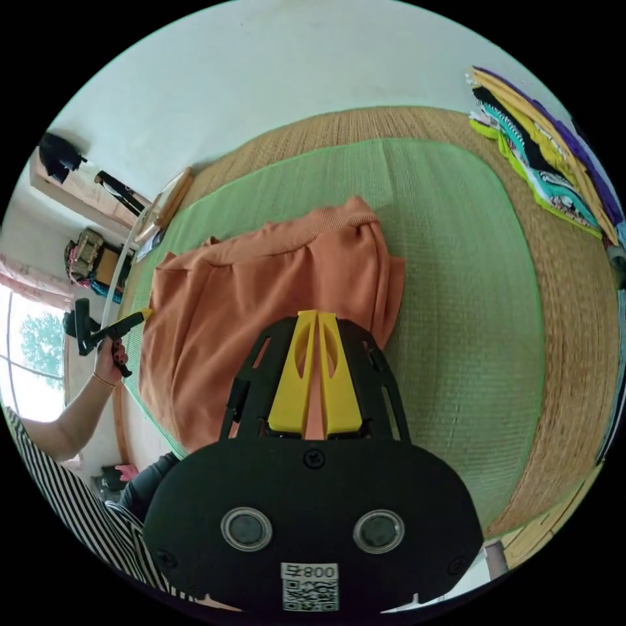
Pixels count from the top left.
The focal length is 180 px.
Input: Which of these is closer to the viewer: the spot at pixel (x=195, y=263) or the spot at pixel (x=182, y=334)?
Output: The spot at pixel (x=182, y=334).
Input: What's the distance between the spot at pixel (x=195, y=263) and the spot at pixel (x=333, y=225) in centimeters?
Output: Just about 38.0 cm.
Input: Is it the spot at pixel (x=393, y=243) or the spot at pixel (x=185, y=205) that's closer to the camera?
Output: The spot at pixel (x=393, y=243), it seems.
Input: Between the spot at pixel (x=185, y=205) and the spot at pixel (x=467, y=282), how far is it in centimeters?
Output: It comes to 127.3 cm.
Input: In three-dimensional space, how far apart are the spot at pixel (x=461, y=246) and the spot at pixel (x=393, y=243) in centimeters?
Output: The distance is about 13.5 cm.
